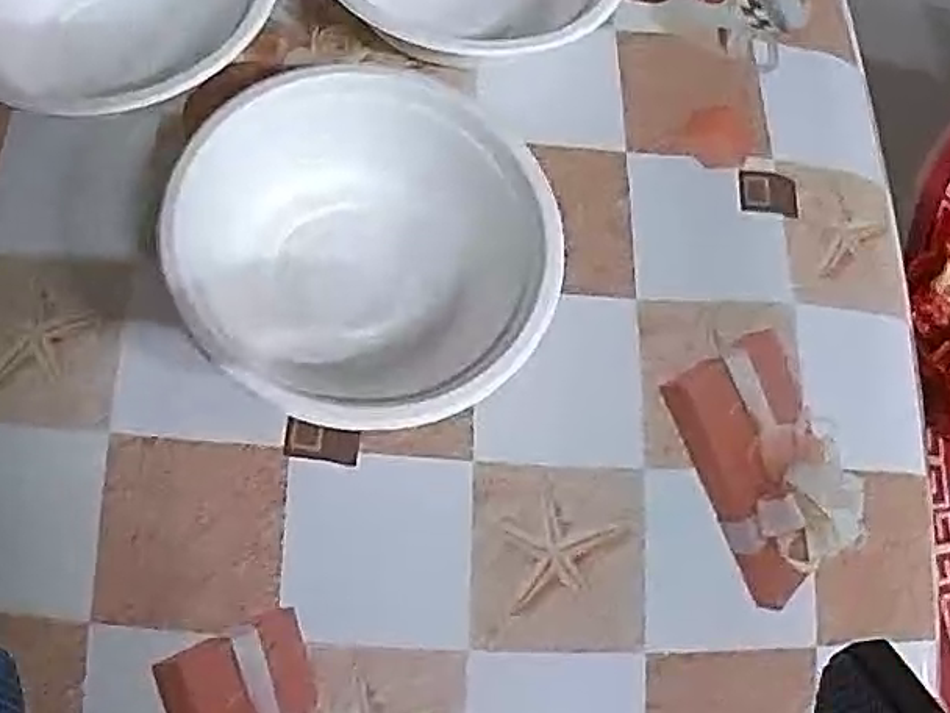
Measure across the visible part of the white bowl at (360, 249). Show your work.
Actual size ≈ 12.8 cm
Edges: (196, 134), (527, 356)
Size in pixels = √((527 - 196)² + (356 - 134)²) = 399 px
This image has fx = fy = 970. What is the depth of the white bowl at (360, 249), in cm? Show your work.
Distance from the camera = focal length × actual size / size in pixels = 970 × 12.8 / 399 = 31.1 cm
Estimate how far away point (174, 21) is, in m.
0.371
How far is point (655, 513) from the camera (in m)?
0.324
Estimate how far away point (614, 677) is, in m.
0.304
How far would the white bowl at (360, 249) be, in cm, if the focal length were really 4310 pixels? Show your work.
Distance from the camera = focal length × actual size / size in pixels = 4310 × 12.8 / 399 = 138.3 cm
